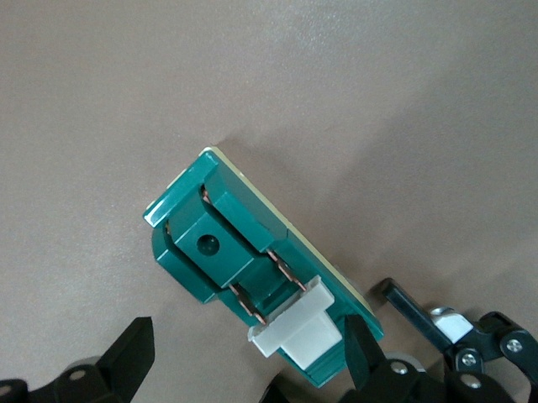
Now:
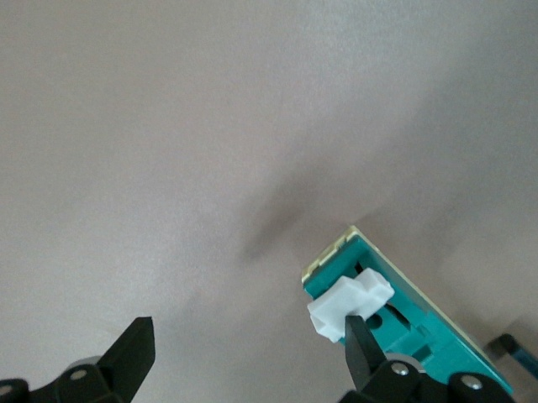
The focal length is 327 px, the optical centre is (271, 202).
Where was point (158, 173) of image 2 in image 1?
out of view
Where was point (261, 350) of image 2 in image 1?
[115, 305]
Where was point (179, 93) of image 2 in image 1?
out of view
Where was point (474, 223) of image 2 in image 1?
[352, 149]
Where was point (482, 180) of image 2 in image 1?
[359, 97]
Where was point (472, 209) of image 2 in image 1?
[349, 131]
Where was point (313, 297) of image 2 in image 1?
[155, 227]
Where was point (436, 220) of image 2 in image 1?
[311, 144]
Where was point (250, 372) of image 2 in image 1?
[104, 333]
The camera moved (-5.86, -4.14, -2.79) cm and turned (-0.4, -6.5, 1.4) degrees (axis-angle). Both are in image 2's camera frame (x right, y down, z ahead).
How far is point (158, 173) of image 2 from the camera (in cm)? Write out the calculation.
In image 1: out of view, so can't triangulate
Depth ~ 20.5 cm
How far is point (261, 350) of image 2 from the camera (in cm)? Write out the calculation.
In image 1: (115, 305)
Lens distortion: small
With the camera's turn undone = (115, 305) rotated by (0.4, 6.5, -1.4) degrees = (161, 301)
Parallax in x = 161 - 261 = -100 px
Pixels from centre = 161 - 271 = -110 px
Depth = (focal length * move right - pixels from centre * move ahead) / parallax = (327 * (-5.86) - (-110) * (-2.79)) / (-100) = (-1916.22 - 306.9) / (-100) = -2223.12 / (-100) = 22.2 cm
